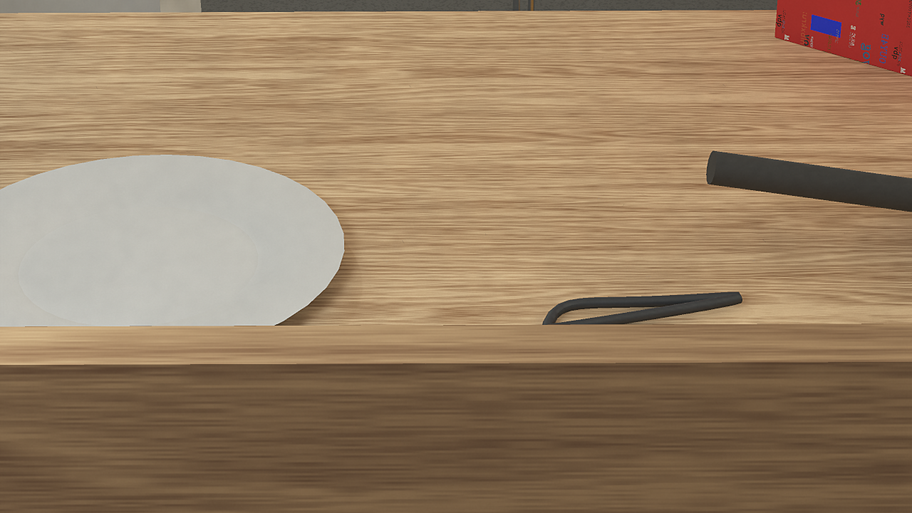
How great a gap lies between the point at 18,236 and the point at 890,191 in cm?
56.5

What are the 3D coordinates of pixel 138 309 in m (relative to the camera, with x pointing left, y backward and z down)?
(0.197, -1.289, 0.033)

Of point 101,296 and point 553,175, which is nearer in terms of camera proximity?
point 101,296

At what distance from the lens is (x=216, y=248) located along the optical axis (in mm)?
1354

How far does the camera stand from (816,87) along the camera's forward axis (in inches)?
61.76

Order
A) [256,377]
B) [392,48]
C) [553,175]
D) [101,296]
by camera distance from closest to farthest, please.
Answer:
[256,377]
[101,296]
[553,175]
[392,48]

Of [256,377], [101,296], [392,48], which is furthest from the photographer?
[392,48]

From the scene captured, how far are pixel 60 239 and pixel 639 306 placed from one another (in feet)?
1.25

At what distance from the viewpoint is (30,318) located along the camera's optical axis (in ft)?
4.17

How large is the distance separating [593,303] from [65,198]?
1.220 feet

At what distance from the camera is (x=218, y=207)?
1.40 meters

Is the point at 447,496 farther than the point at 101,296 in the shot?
No

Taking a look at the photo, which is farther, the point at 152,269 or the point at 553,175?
the point at 553,175

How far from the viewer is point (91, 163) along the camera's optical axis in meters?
1.44

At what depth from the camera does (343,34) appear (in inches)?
65.28

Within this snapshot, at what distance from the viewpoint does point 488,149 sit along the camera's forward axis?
148.3 centimetres

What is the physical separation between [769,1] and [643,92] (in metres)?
2.44

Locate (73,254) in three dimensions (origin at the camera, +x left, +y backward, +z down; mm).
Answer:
(248, -1348, -1)

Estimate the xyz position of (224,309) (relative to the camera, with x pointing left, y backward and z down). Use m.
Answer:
(0.143, -1.282, 0.033)

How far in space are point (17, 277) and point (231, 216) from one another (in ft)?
0.49

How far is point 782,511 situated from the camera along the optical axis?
23.64 inches

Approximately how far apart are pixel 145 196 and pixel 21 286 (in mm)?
130

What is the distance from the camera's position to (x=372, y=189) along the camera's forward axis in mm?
1432
